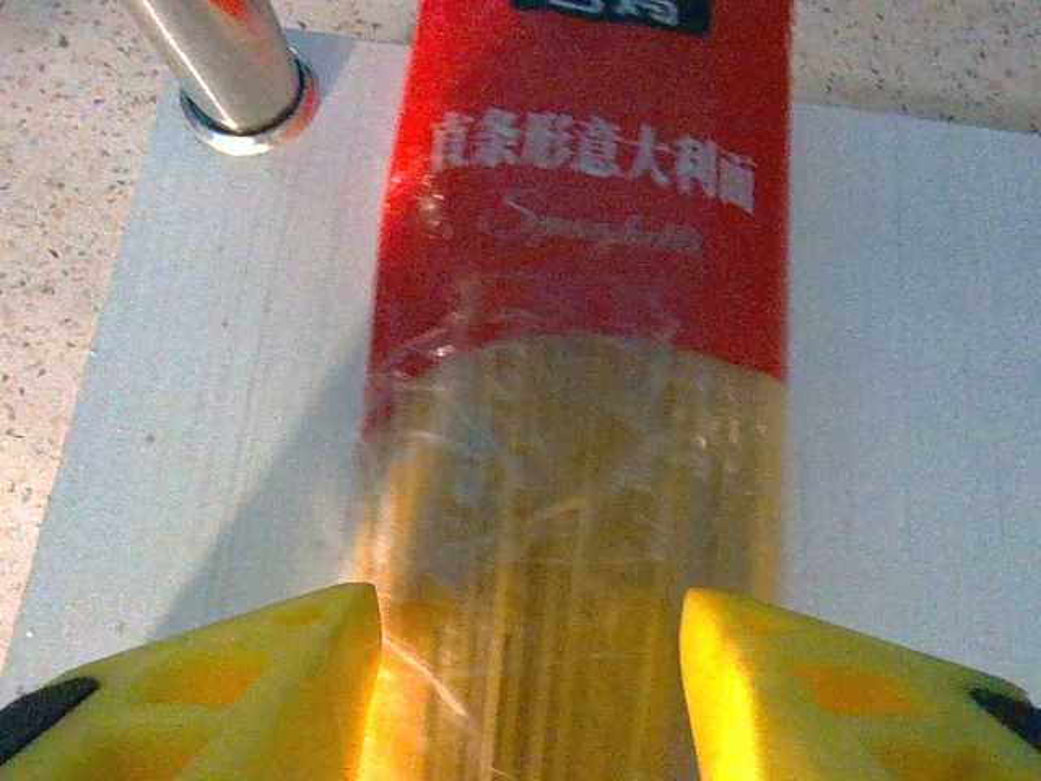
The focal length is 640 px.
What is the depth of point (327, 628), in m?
0.075
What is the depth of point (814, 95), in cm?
23.8
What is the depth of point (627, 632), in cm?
9.6
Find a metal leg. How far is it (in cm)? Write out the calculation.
Location: (236, 74)
Endpoints: (180, 84), (280, 28)
Apparent span = √((280 − 180)² + (84 − 28)²) = 115 px
Actual span ≈ 2.4 cm
Distance from the camera = focal length × actual span ÷ apparent span = 640 × 2.4 ÷ 115 = 13.4 cm
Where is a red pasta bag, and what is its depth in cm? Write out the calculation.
Location: (586, 244)
Endpoints: (366, 386), (786, 393)
Apparent span = √((786 − 366)² + (393 − 386)²) = 420 px
Actual span ≈ 7.7 cm
Distance from the camera = focal length × actual span ÷ apparent span = 640 × 7.7 ÷ 420 = 11.7 cm
